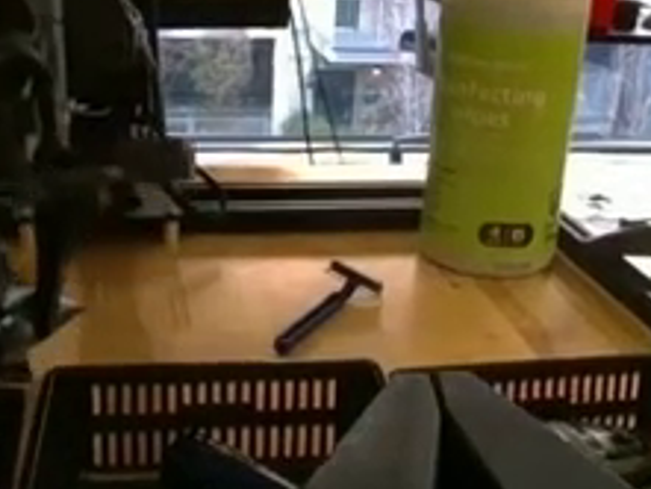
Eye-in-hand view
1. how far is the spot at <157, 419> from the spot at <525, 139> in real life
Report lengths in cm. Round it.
35 centimeters
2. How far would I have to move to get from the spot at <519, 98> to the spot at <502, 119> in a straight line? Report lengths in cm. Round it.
2 centimeters
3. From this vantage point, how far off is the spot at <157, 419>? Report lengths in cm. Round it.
45 centimeters
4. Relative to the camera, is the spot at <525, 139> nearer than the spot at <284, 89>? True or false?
true
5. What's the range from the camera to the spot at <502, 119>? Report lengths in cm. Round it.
66 centimeters
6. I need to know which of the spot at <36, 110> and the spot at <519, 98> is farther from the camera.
the spot at <519, 98>
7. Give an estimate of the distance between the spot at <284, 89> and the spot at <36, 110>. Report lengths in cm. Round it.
324 centimeters
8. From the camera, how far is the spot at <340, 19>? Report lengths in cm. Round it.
366 centimeters
